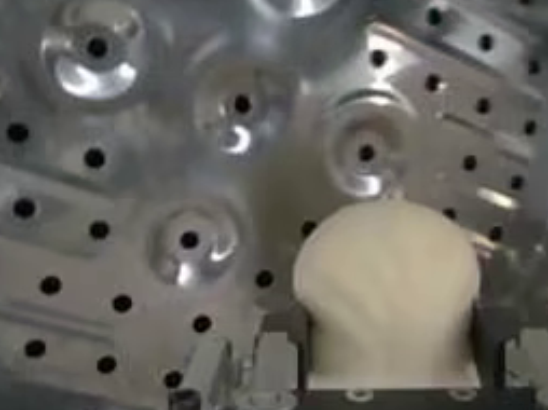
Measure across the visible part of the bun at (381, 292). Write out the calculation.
Real size ≈ 6.1 cm
Edges: (294, 292), (480, 292)
Size in the image = 480 − 294 = 186 px
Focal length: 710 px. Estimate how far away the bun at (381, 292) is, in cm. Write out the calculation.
Depth = focal length × real size / size in the image = 710 × 6.1 / 186 = 23.3 cm
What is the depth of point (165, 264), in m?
0.249
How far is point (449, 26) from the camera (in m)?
0.274
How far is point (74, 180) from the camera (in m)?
0.233
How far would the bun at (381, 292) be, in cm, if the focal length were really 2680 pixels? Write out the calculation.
Depth = focal length × real size / size in the image = 2680 × 6.1 / 186 = 87.9 cm
